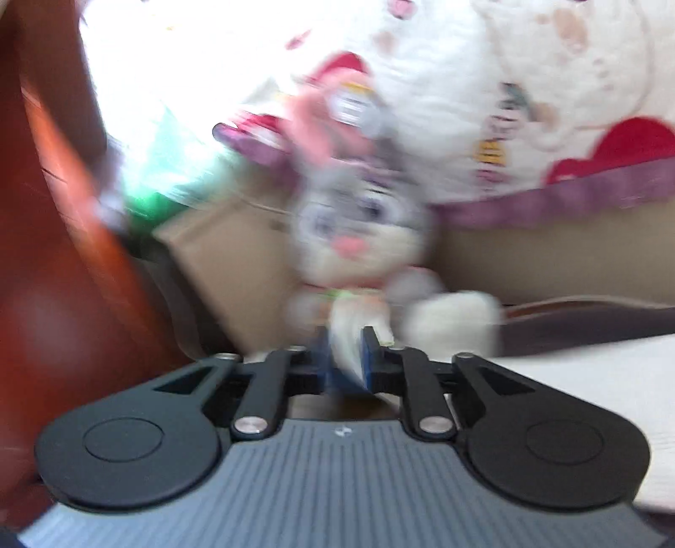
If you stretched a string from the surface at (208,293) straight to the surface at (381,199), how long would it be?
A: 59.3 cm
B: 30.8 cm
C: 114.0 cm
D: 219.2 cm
B

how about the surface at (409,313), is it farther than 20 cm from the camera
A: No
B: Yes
B

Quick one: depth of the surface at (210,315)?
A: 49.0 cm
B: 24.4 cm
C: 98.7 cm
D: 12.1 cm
A

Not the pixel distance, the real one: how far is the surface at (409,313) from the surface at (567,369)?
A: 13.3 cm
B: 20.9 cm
B

